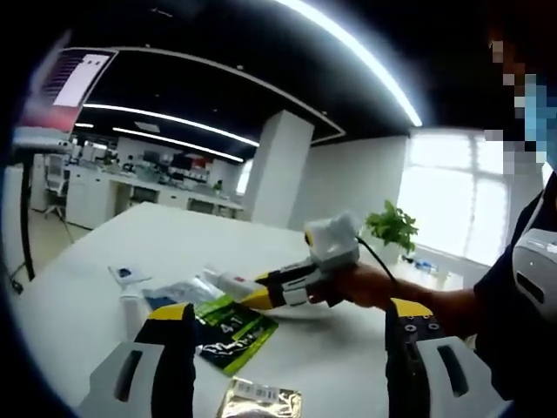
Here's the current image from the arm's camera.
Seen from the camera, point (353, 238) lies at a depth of 23.7 centimetres.
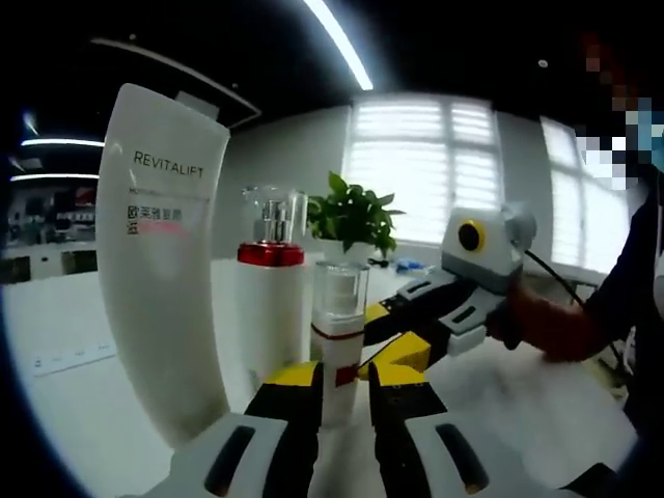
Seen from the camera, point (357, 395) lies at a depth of 17.4 centimetres.
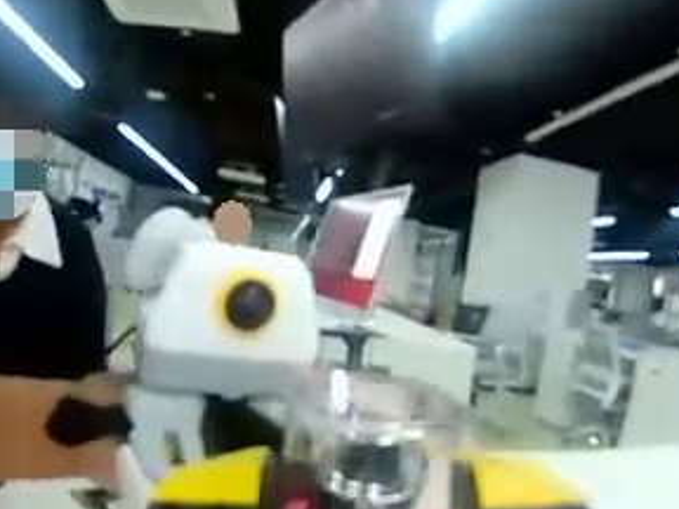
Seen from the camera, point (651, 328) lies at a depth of 487.6 centimetres.
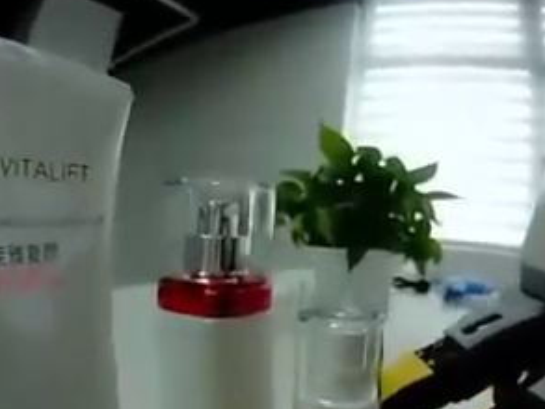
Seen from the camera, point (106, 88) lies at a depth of 9.4 centimetres.
